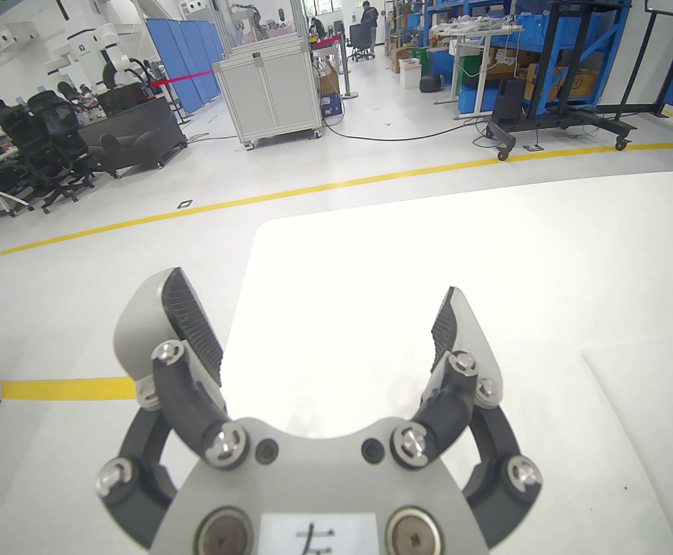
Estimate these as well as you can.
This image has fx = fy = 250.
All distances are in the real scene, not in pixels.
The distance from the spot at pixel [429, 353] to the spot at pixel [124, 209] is 3.08 metres.
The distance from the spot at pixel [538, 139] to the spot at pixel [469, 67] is 1.43 metres.
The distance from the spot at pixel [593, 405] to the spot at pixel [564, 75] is 3.11 metres.
